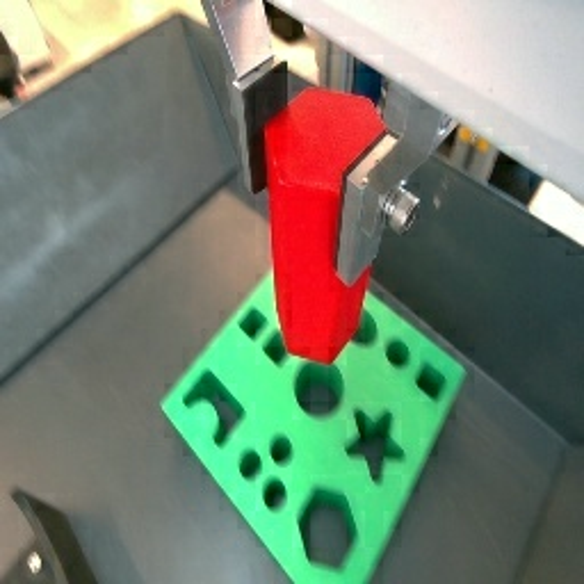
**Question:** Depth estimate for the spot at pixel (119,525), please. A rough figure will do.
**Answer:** Estimated at 36 centimetres.

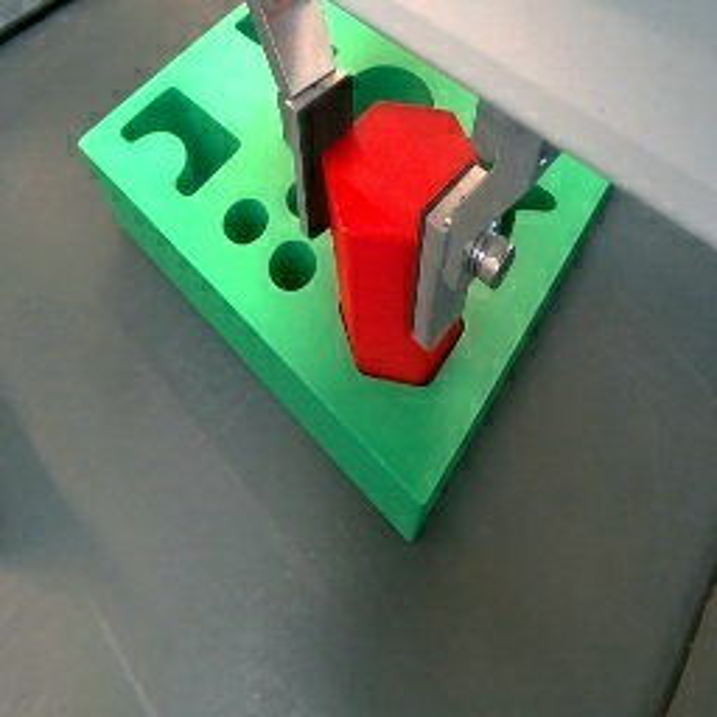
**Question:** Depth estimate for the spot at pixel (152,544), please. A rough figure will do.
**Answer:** Estimated at 20 centimetres.

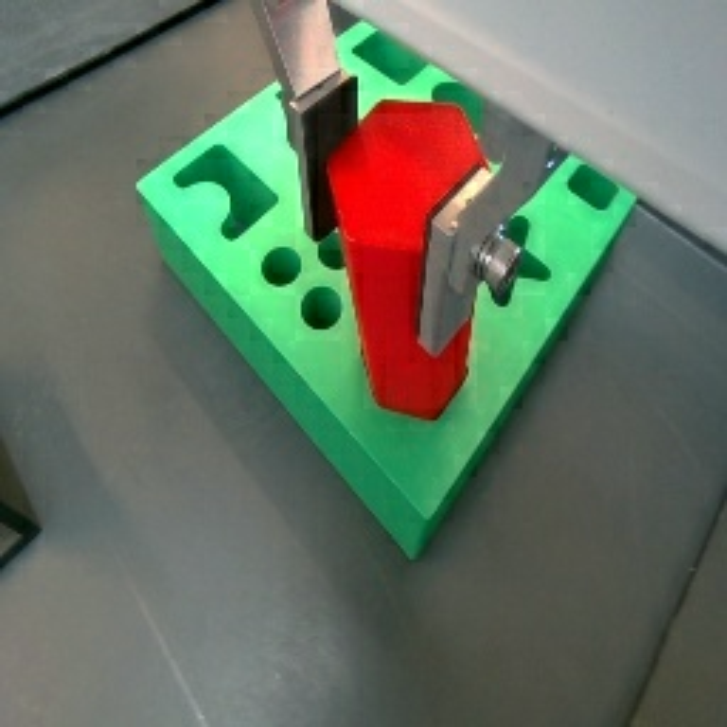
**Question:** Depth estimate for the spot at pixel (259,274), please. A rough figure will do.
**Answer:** Estimated at 24 centimetres.

